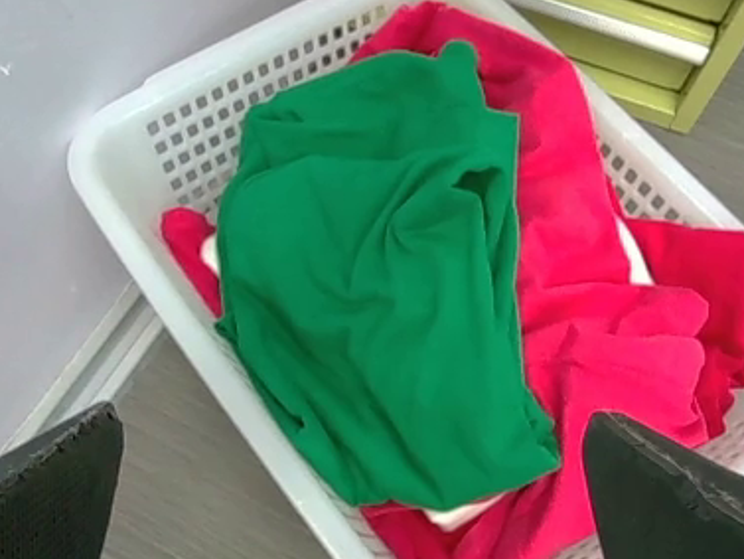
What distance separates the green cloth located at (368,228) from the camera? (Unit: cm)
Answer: 36.5
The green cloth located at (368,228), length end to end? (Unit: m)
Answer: 0.235
